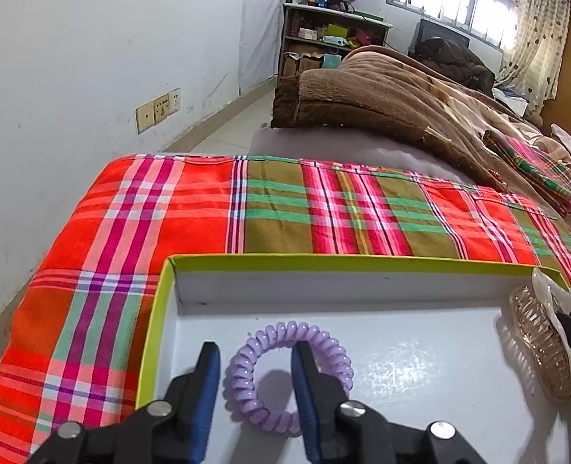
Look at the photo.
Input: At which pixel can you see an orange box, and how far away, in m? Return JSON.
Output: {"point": null, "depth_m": null}
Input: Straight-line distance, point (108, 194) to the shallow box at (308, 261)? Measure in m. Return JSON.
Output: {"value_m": 0.154}
